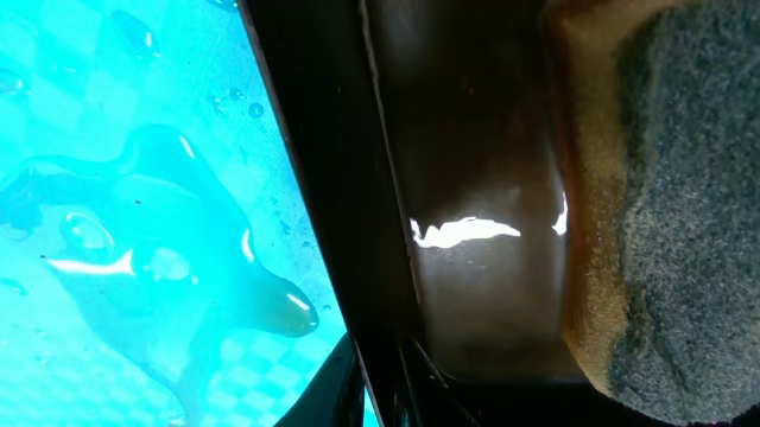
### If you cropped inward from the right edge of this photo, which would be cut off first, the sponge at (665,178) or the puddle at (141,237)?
The sponge.

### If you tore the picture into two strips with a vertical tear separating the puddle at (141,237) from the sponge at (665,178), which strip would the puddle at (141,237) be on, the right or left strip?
Left.

